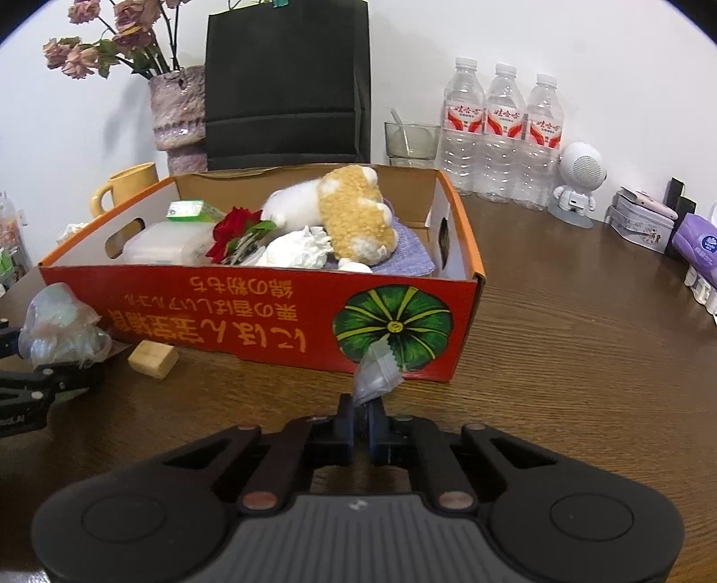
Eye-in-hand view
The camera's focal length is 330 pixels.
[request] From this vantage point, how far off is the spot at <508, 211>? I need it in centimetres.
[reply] Roughly 43.4 cm.
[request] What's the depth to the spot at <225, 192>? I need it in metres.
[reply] It's 0.354 m away.
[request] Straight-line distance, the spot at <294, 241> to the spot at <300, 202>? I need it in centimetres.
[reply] I'd say 5.1 cm.
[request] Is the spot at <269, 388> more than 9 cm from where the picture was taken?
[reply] yes
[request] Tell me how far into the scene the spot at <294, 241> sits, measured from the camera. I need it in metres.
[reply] The spot at <294, 241> sits about 0.254 m away.
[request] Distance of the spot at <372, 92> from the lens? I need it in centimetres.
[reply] It's 44.8 cm away.
